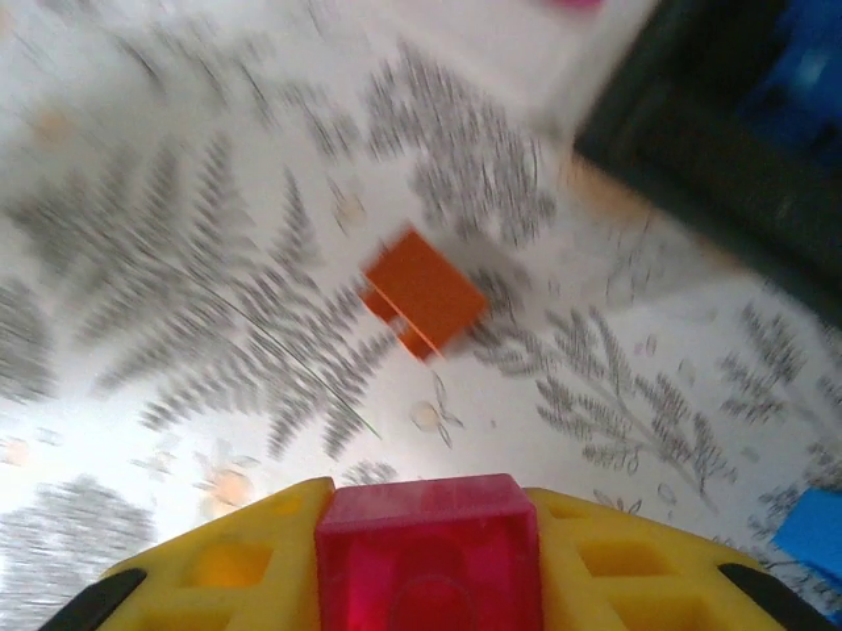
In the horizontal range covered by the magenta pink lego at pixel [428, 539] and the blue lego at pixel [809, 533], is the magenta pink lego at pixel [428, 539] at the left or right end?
Left.

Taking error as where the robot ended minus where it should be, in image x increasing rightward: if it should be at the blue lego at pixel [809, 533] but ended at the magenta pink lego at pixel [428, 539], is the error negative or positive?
Negative.

